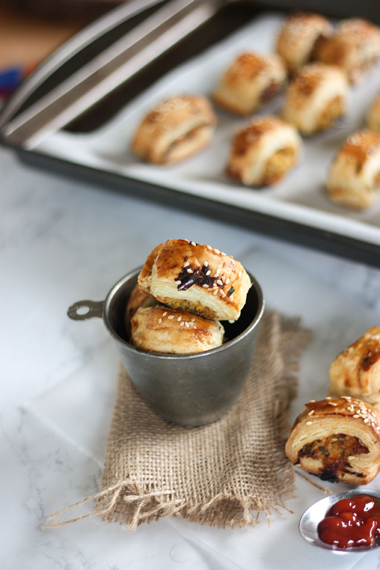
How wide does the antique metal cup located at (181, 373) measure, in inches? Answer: approximately 3.2 inches
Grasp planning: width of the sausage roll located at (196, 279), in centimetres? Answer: approximately 3.2 centimetres
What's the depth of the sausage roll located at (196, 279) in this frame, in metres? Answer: approximately 0.412 metres
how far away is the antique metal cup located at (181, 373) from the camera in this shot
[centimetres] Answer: approximately 42.3 centimetres
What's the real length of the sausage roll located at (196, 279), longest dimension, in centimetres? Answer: approximately 5.1 centimetres
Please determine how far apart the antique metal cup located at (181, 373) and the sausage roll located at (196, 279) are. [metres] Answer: approximately 0.047 metres
